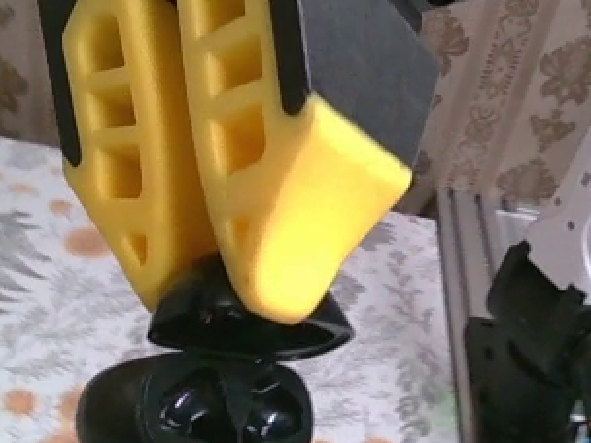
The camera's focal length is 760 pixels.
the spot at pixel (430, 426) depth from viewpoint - 21 in
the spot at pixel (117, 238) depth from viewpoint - 6 in
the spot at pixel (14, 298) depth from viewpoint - 23 in
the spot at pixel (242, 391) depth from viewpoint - 6 in
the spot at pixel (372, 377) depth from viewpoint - 22 in
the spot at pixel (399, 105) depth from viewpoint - 6 in
